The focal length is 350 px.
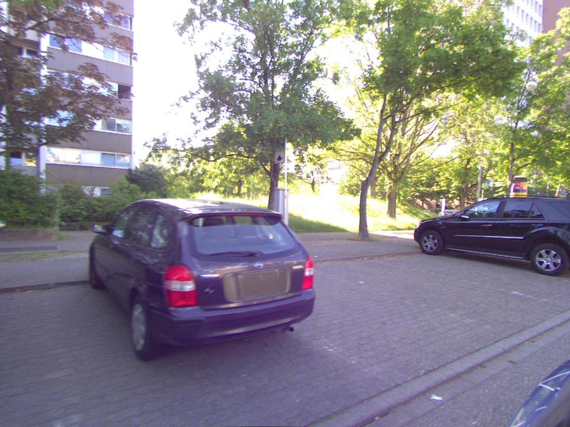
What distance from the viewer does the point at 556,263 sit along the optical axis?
8300 millimetres

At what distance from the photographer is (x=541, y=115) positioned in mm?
18619

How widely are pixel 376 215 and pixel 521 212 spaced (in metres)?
14.4

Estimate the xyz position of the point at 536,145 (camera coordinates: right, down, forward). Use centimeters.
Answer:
(1306, -344, 1910)

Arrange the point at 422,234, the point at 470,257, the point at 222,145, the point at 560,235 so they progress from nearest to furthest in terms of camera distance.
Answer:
the point at 560,235 < the point at 470,257 < the point at 422,234 < the point at 222,145

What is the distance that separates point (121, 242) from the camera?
12.7 feet

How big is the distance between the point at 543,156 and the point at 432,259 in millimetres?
13736

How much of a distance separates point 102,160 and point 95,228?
1122 inches

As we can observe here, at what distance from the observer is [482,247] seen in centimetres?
966

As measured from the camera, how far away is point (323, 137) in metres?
10.6

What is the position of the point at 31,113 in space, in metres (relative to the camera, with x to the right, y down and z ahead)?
(-7.55, -2.86, 10.09)

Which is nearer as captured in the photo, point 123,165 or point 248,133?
point 248,133

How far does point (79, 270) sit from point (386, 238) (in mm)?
10250

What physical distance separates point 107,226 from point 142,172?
28449 mm

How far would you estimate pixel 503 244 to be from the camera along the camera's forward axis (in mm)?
9203

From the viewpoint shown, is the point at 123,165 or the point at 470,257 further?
the point at 123,165

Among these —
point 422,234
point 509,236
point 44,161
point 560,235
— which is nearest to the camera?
point 560,235

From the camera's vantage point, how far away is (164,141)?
16447 millimetres

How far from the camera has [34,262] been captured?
633 centimetres

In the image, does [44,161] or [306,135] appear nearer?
[306,135]

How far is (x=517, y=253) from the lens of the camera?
9.03 m

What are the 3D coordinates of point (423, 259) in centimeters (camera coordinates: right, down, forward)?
(356, 114, 933)

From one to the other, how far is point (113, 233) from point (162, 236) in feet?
5.32
